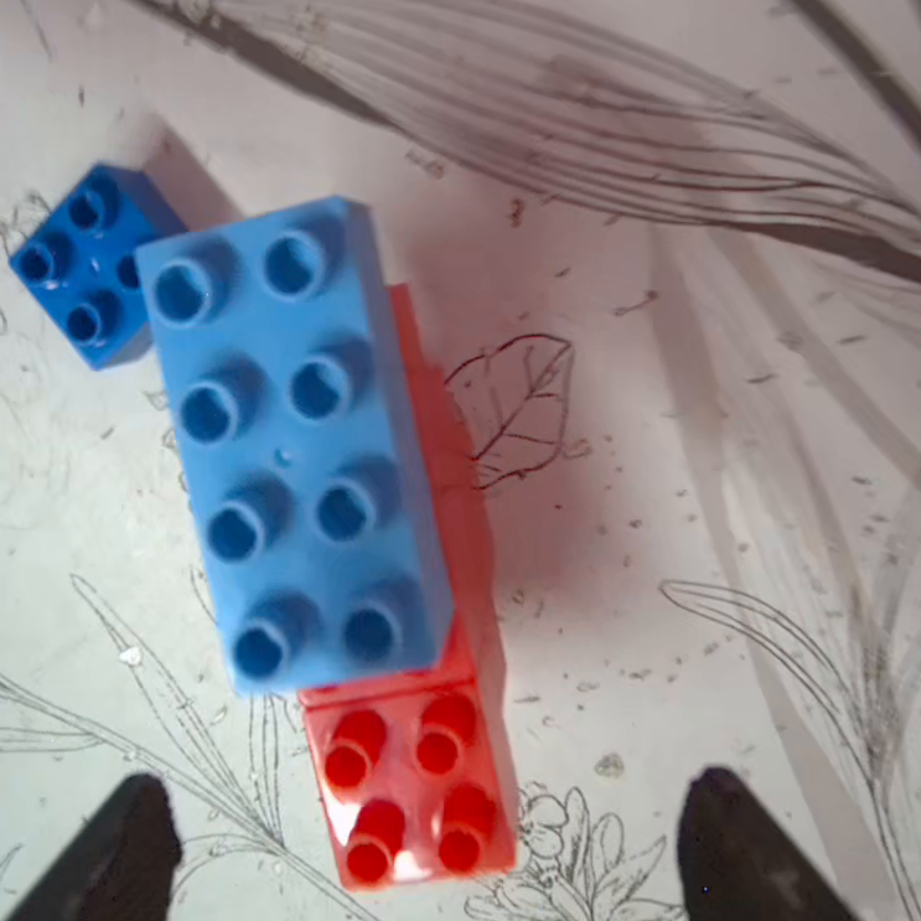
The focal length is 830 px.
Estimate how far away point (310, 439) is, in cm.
11.8
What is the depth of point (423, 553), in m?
0.119
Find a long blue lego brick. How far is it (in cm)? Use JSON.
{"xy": [265, 295], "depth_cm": 11.7}
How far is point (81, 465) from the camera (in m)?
0.211
